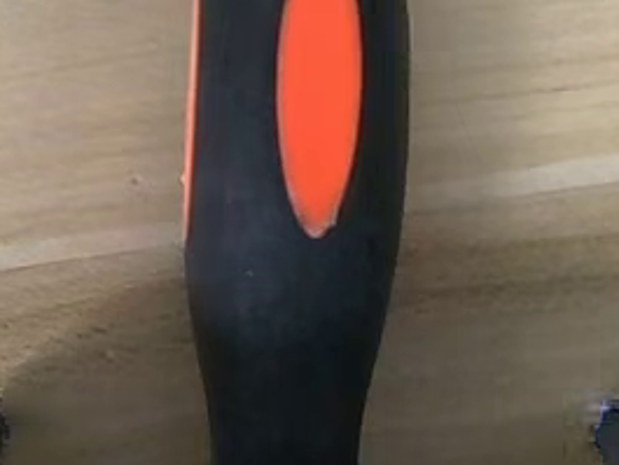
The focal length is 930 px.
Query: How far does the camera sit from the spot at (24,82)? Use a full sentence.
Result: The camera is separated from the spot at (24,82) by 4.5 inches.
Query: distance the spot at (323,244) and the spot at (543,40)
Use a full sentence.
Result: The distance separating the spot at (323,244) and the spot at (543,40) is roughly 1.9 inches.
Query: Please report the distance between the lens and the spot at (571,445). Tell me briefly.
Result: The camera depth at the spot at (571,445) is 4.3 inches.
Query: Estimate the distance from the camera to the spot at (564,22). Use a full sentence.
Result: The photo places the spot at (564,22) at a depth of 4.9 inches.
Query: Give me the depth of the spot at (323,244). Tell me briefly.
Result: The depth of the spot at (323,244) is 3.7 inches.
Query: I want to know how far the spot at (543,40) is from the camera. Use a full sentence.
Result: The camera sees the spot at (543,40) at a depth of 4.9 inches.
